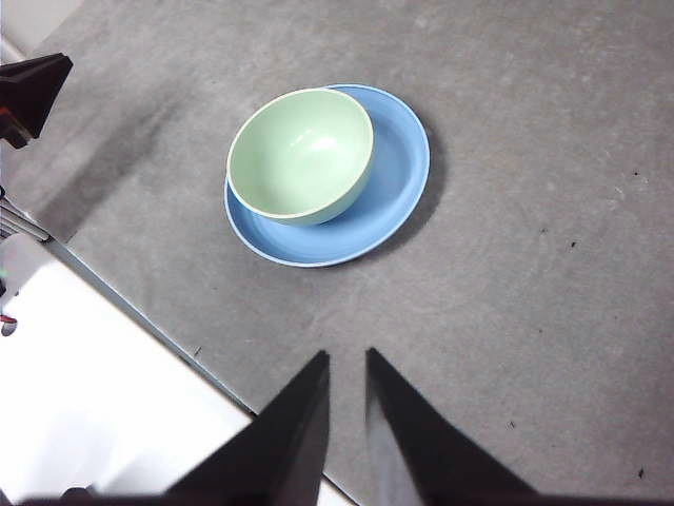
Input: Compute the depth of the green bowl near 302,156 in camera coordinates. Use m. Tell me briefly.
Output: From the viewpoint of this photo, the green bowl near 302,156 is 0.471 meters away.
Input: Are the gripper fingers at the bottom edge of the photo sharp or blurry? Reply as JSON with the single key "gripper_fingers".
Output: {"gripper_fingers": "blurry"}
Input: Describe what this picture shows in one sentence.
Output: A pale green bowl sits tilted on a blue plate on a grey surface, with dark gripper fingers at the bottom edge and a white surface at the lower left.
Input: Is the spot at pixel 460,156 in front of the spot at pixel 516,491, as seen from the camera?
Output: No
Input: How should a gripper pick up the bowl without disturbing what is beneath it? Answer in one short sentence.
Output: Pinch the bowl gently by its raised rim and lift it straight up.
